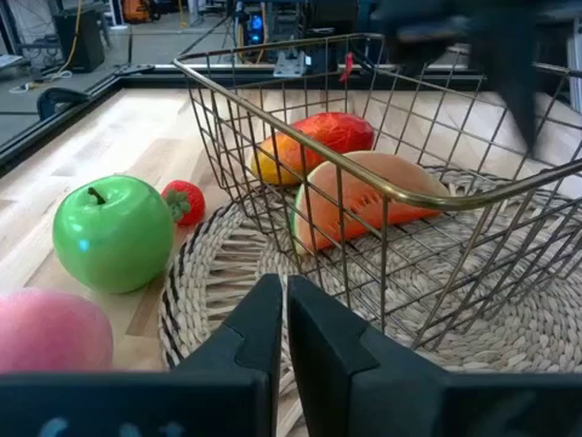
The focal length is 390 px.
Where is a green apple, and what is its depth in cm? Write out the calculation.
Pixel: (114, 225)
Opposite edges: (61, 261), (167, 208)
Size in pixels = √((167 − 61)² + (261 − 208)²) = 119 px
Physical size ≈ 7.1 cm
Depth = focal length × physical size ÷ size in pixels = 390 × 7.1 ÷ 119 = 23.3 cm
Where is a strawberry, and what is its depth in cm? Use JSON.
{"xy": [181, 194], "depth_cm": 31.3}
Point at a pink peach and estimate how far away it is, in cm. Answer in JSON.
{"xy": [39, 331], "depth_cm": 16.7}
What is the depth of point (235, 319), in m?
0.076
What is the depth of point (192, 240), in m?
0.275
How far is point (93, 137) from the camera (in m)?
0.486
